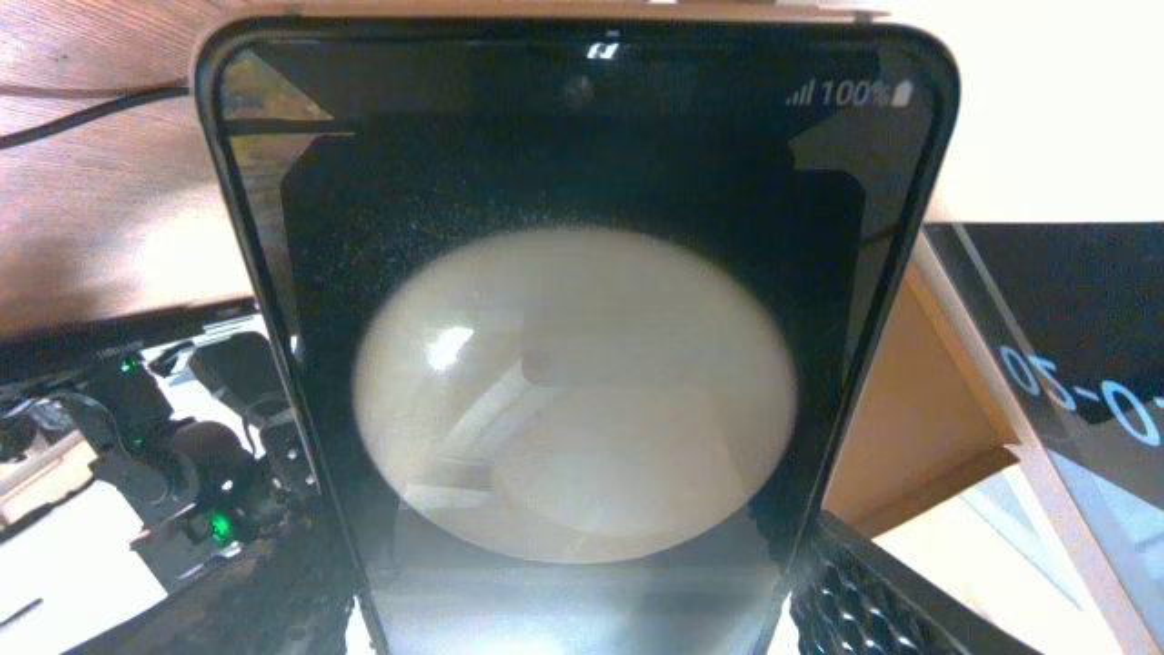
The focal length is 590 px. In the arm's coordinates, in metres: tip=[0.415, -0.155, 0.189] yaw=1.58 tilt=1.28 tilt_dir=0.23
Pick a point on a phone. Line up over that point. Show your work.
Phone: pixel (582, 364)
Where the gripper would land: (576, 537)
Gap right in the image ≈ 0.018 m
Gap up in the image ≈ 0.021 m
Image right, in the arm's axes = (cos(yaw), sin(yaw)) = (cos(1.58), sin(1.58)) = (-0.009, 1.000)
Image up, in the arm's axes = (-sin(yaw), cos(yaw)) = (-1.000, -0.009)
Move = gap right * image right + gap up * image up = 0.018 * (-0.009, 1.000) + 0.021 * (-1.000, -0.009) = (-0.021, 0.018) m
Target = tip + move = (0.415, -0.155) + (-0.021, 0.018) = (0.394, -0.137) m
Distance to move = sqrt((-0.021)^2 + 0.018^2) = 0.028 m
Lined up to begin with (within 0.02 m)? 0.028 >= 0.02, so no
